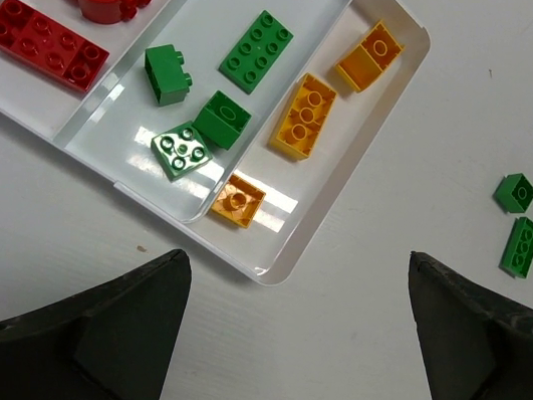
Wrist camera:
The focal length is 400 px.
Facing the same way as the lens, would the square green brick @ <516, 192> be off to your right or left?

Right.

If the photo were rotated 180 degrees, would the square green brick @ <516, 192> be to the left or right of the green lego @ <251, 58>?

Left.

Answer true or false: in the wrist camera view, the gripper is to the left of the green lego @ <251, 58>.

False.

